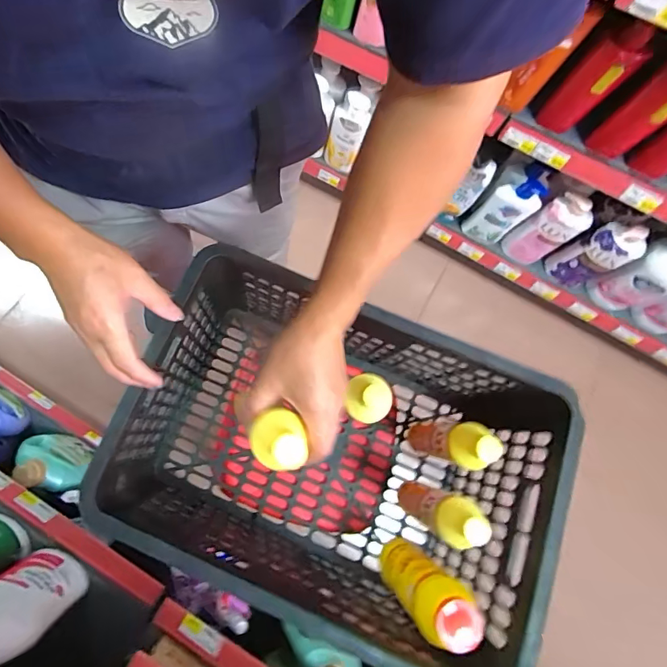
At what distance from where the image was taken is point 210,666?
0.601m

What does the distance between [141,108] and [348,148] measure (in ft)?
2.826

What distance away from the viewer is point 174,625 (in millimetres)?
620

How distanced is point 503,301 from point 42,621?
1.489m

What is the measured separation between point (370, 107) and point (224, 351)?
65.8 centimetres

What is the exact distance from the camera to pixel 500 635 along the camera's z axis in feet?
1.785

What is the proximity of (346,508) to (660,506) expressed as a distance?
1634 mm

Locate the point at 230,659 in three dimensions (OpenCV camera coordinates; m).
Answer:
(-0.147, 0.433, 0.635)

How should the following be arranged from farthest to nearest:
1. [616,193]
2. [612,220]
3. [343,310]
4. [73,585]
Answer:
[612,220] > [616,193] > [73,585] > [343,310]

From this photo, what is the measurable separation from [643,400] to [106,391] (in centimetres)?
187.3

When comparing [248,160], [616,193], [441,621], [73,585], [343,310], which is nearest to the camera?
[343,310]

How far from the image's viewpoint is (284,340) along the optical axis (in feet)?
1.308

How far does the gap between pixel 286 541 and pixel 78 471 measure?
0.430m

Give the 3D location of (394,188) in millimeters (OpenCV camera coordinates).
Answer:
(44, -113, 337)

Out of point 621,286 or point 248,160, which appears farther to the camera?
point 621,286

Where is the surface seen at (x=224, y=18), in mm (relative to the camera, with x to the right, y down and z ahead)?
(-67, -194, 244)

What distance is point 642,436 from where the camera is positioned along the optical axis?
1884 millimetres

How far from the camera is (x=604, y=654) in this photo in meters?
1.959

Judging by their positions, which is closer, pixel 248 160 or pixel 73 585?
pixel 248 160

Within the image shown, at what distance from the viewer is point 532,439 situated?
24.19 inches

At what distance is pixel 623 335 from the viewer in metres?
1.248

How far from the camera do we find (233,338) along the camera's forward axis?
2.471 feet

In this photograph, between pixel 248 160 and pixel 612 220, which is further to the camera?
pixel 612 220
